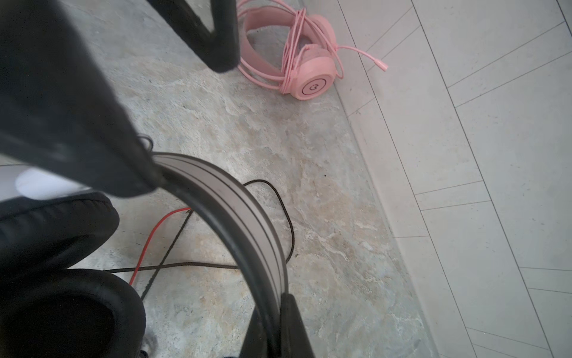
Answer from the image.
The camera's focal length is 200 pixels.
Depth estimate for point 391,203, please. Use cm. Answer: 52.5
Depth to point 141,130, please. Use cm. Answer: 29.9
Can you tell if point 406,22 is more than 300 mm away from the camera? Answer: Yes
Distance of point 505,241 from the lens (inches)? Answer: 14.6
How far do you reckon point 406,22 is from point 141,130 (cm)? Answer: 51.9
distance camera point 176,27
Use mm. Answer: 80
